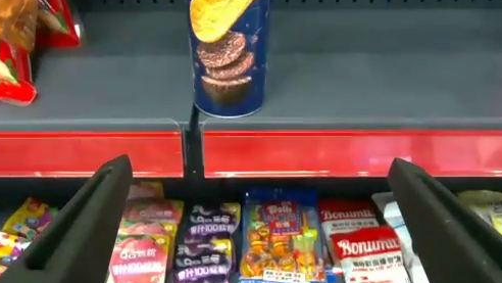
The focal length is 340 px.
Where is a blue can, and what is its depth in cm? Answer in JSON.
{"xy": [230, 15], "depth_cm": 23.4}
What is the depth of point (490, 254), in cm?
8.4
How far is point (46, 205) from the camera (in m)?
0.732
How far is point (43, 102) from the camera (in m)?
0.313
